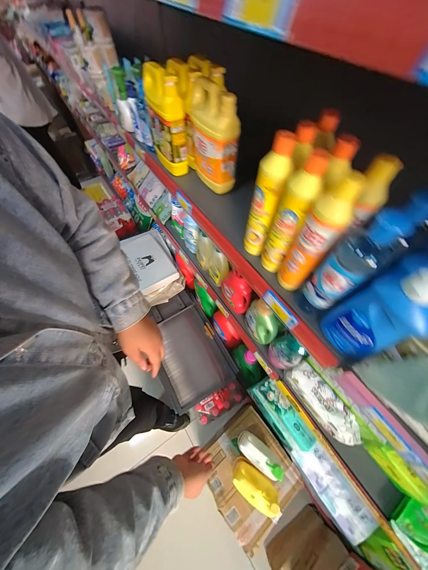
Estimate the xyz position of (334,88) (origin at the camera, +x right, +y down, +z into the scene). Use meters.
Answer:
(0.168, -0.275, 0.278)

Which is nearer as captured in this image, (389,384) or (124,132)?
(389,384)

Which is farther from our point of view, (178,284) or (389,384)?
(178,284)

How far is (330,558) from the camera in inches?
29.72

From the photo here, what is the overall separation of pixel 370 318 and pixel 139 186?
1.30 meters

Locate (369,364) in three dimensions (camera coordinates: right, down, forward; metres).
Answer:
(0.249, 0.127, 0.318)

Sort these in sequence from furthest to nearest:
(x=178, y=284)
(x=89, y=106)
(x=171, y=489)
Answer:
(x=89, y=106)
(x=178, y=284)
(x=171, y=489)

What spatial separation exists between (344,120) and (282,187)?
5.51 inches

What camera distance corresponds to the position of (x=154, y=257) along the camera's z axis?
117.1 centimetres

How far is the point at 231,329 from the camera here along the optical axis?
93.2 centimetres

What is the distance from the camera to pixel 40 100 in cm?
105.4

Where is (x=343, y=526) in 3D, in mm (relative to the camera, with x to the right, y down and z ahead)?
(435, 809, 667)

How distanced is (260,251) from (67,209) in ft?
1.20

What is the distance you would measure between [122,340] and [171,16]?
119.5 cm

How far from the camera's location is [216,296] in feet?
2.81

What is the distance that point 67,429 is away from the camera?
200mm

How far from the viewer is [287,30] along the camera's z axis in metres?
0.17

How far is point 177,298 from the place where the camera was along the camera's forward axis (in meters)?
1.14

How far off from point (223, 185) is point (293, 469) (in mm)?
1086

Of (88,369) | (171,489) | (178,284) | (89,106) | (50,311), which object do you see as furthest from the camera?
(89,106)

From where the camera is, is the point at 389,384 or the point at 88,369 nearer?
the point at 88,369

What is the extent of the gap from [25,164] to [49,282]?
5.61 inches

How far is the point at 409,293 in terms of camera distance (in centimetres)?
22.8
